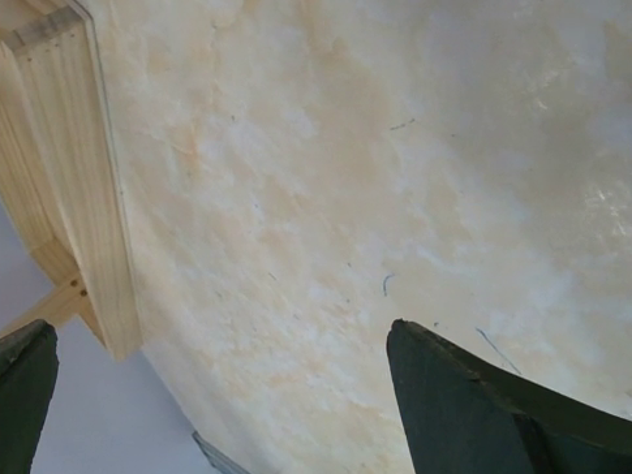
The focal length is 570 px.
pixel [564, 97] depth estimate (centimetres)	15.4
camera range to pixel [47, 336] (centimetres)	13.1
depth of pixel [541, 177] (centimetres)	17.3
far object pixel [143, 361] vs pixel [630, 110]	pixel [143, 361]
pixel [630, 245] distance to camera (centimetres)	16.7
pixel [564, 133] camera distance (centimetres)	16.0
